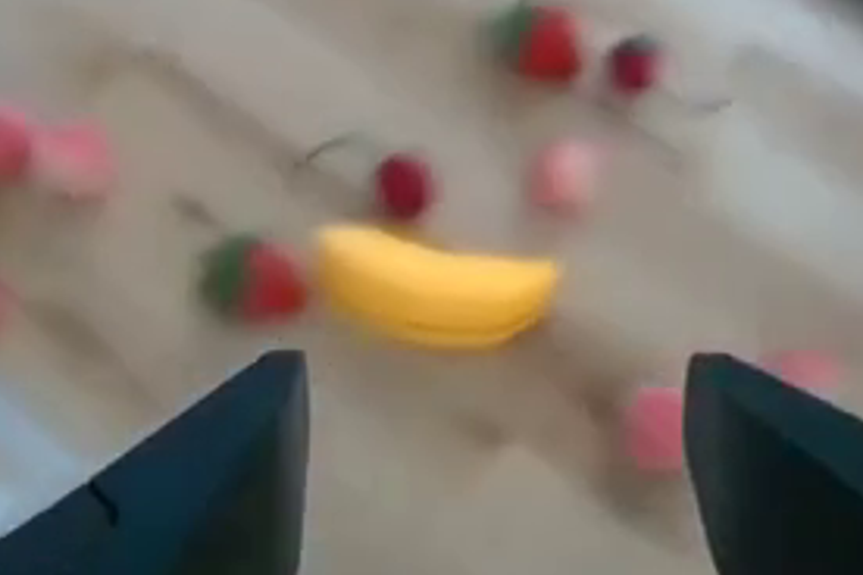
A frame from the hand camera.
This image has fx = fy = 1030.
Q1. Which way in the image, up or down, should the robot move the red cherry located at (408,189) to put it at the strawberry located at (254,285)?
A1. Down.

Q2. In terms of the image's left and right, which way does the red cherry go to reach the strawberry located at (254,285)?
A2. Left.

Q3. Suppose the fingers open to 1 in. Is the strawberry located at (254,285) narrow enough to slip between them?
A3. No.

